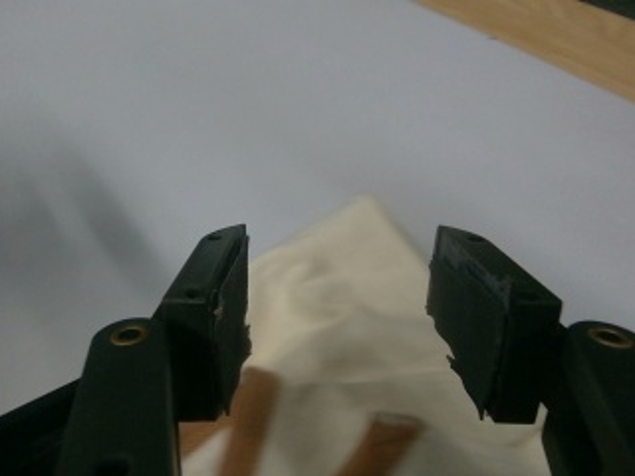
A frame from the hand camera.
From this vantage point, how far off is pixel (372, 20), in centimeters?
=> 28.5
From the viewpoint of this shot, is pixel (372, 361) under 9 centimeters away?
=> no
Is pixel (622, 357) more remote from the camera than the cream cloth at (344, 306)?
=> no
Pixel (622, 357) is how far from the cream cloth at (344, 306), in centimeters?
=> 12.4
